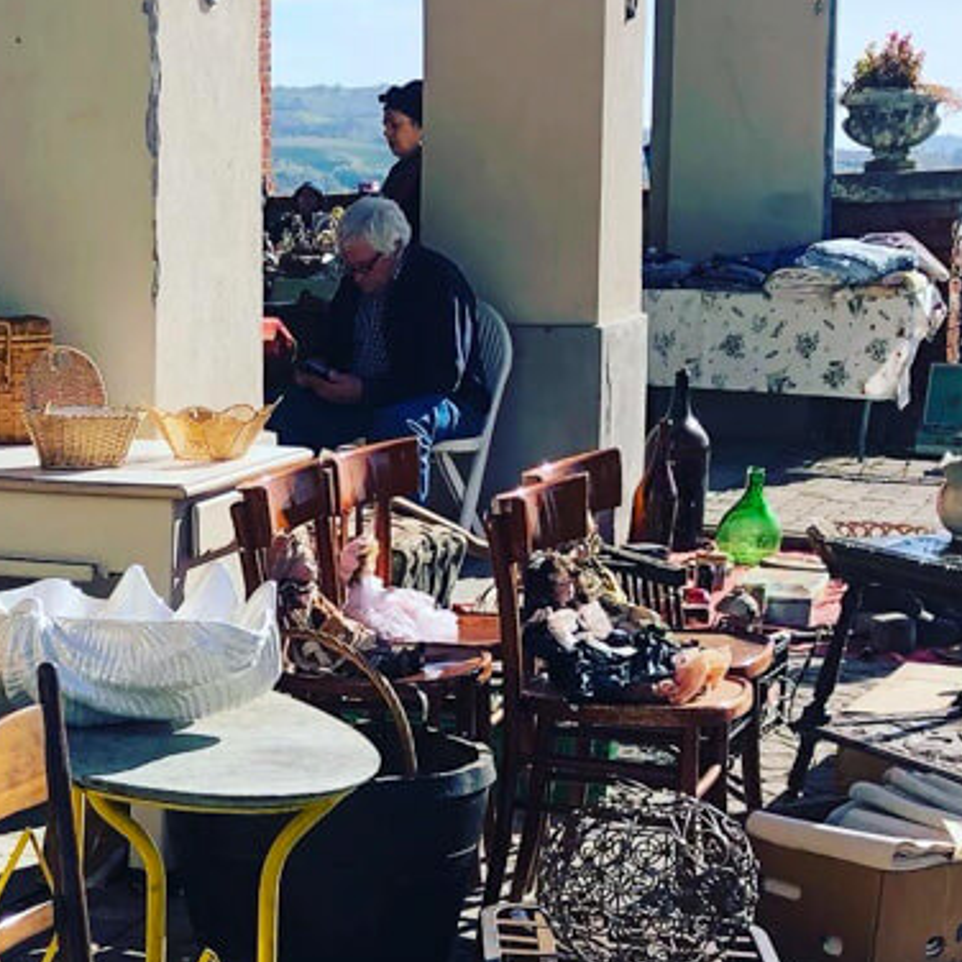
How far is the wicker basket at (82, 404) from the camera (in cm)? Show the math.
Endpoints: (75, 347), (75, 472)
True size ≈ 29.0 cm
Apparent size = 472 - 347 = 125 px
Focal length ≈ 2470 px
Distance = focal length * true size / apparent size = 2470 * 29.0 / 125 = 573.0 cm
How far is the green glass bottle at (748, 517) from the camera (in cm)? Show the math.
Endpoints: (753, 467), (752, 565)
True size ≈ 29.1 cm
Apparent size = sqrt((753 - 752)^2 + (565 - 467)^2) = 98 px
Distance = focal length * true size / apparent size = 2470 * 29.1 / 98 = 733.4 cm
